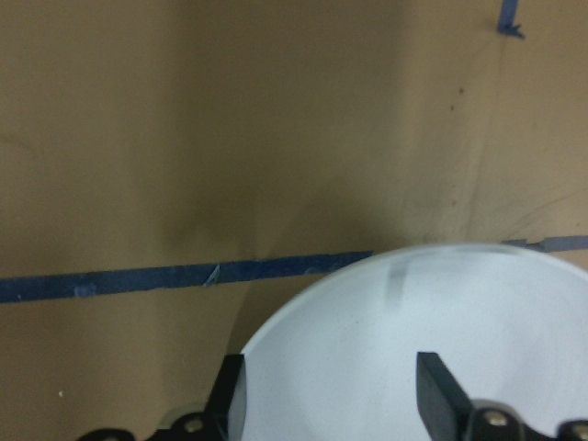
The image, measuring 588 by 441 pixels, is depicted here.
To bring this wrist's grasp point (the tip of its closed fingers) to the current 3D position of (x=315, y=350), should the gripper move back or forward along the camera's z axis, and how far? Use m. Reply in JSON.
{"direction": "forward", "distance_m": 0.041}

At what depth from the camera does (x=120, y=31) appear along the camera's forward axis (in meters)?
0.145

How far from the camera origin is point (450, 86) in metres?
0.203

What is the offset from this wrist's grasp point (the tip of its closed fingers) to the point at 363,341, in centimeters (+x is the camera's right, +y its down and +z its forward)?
(2.0, 0.1, 4.8)

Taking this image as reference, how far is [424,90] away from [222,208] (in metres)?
0.107

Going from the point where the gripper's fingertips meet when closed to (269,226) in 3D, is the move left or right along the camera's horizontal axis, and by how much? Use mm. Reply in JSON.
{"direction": "left", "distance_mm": 24}

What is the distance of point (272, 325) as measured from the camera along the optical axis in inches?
7.49

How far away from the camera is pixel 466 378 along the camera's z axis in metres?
0.229

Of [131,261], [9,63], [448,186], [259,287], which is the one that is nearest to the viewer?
[9,63]

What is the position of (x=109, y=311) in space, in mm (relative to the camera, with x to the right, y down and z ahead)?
(-76, 36, 173)

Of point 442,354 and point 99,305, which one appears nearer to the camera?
point 99,305

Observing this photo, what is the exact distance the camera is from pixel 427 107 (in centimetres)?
20.1

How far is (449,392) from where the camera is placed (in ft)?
0.402

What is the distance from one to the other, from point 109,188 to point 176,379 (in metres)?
0.093

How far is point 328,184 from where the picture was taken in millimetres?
194

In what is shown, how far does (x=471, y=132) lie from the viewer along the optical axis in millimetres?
216

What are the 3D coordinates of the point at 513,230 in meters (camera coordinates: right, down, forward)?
(0.126, 0.005, 0.247)

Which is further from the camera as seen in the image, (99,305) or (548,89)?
(548,89)

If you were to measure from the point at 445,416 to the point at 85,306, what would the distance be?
0.136m

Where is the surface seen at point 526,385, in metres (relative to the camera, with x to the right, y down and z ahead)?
(0.127, 0.090, 0.234)

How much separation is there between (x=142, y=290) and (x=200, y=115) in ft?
0.247

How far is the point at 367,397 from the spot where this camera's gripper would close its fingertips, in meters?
0.073

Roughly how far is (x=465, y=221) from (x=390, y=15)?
0.114 meters

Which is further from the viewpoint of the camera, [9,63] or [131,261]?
[131,261]

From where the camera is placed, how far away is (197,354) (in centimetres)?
19.4

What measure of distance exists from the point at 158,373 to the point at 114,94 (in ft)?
0.391

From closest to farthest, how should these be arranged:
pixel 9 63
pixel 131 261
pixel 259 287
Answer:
pixel 9 63 < pixel 131 261 < pixel 259 287
